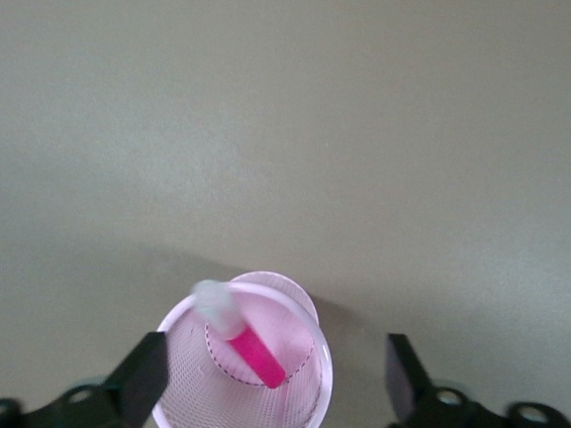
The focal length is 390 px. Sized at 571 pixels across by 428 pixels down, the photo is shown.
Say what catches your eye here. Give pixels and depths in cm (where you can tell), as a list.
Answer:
- pink cup (245, 375)
- pink marker (249, 347): 20.8 cm

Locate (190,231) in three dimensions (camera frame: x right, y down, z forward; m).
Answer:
(-0.069, 0.013, 0.288)

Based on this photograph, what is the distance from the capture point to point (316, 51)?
0.290m

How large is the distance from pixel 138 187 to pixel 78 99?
82 mm

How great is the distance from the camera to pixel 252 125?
0.950 feet

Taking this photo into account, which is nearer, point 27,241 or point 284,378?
point 284,378

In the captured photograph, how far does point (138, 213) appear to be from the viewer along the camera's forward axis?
0.291 metres

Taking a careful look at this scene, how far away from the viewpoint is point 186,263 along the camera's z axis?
287mm

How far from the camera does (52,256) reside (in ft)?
0.961

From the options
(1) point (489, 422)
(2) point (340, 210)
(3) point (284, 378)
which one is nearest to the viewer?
(1) point (489, 422)

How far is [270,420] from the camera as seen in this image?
0.723 ft

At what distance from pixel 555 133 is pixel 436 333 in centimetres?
17.1

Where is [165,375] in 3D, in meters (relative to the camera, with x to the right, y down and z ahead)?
(-0.046, 0.062, 0.153)

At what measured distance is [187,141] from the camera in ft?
0.957

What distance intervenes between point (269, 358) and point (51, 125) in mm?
235

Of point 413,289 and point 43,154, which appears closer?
point 413,289

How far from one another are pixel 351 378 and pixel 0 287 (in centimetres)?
26.4

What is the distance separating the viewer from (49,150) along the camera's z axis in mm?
297
